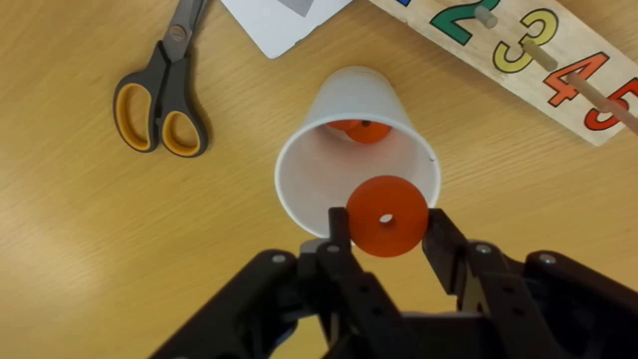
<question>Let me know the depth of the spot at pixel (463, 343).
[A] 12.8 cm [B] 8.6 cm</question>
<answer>[B]</answer>
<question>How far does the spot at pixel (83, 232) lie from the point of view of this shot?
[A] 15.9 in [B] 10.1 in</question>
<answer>[A]</answer>
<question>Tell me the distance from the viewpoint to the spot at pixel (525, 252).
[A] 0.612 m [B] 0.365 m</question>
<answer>[B]</answer>
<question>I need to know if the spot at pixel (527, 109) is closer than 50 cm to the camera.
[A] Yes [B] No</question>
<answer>[A]</answer>
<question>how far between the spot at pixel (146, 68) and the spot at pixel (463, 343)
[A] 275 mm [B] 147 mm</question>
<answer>[A]</answer>
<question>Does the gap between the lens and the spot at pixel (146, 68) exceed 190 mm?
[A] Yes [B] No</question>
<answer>[A]</answer>
